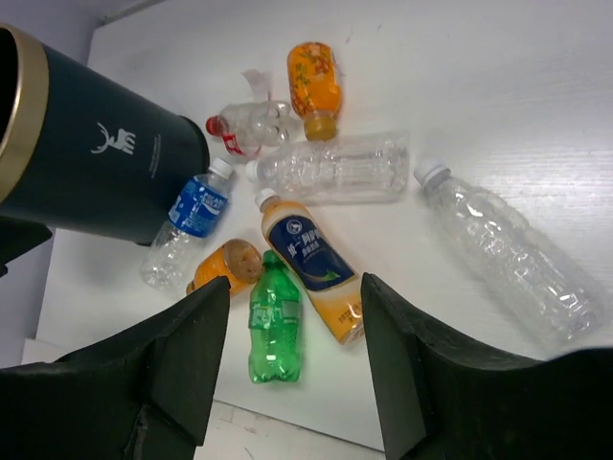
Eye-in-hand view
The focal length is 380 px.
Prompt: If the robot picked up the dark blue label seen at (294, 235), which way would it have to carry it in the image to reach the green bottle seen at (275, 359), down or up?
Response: down

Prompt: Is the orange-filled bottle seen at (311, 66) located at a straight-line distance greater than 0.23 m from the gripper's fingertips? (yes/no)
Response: yes

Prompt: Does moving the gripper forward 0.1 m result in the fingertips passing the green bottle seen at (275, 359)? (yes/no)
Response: yes

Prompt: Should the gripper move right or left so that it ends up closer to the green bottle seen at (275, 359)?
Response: left

